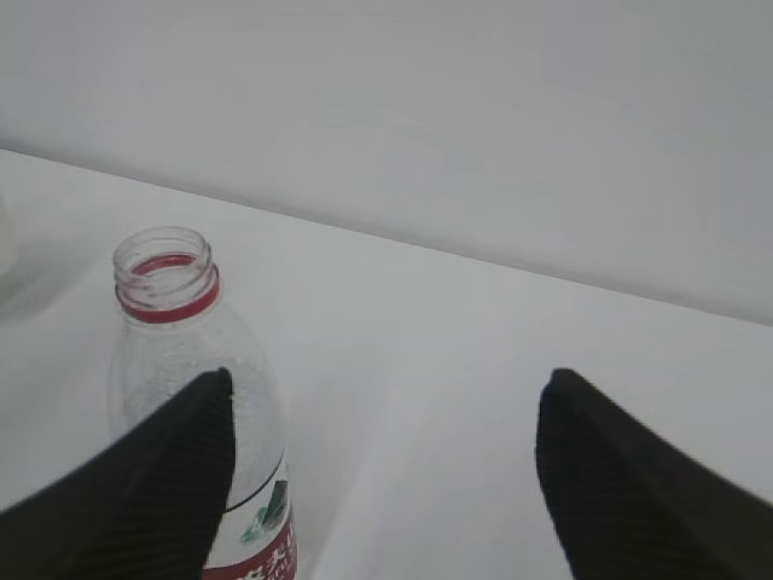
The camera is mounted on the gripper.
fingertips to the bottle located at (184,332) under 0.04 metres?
No.
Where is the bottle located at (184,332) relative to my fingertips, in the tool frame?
0.063 metres to the left; 0.024 metres down; 0.067 metres forward.
